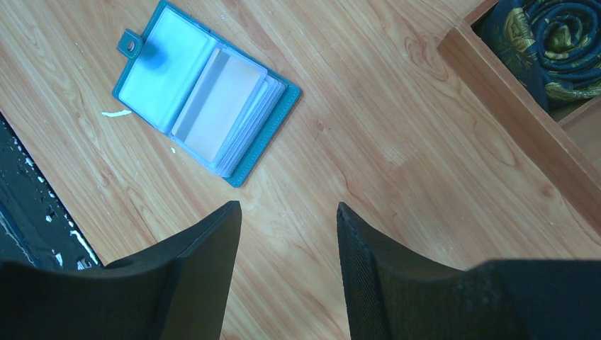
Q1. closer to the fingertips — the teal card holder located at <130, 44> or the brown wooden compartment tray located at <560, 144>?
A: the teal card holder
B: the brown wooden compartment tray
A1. B

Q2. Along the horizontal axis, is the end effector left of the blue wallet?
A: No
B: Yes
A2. A

